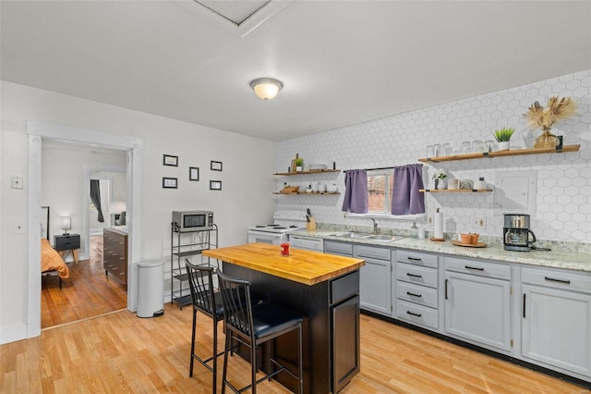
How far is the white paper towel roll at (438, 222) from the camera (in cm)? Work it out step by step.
Opposite edges: (437, 207), (438, 240)
Physical size: about 37.8 cm
Size in pixels = sqrt((438 - 437)^2 + (240 - 207)^2) = 33 px
Focal length: about 290 px
Distance = focal length * physical size / size in pixels = 290 * 37.8 / 33 = 332.2 cm
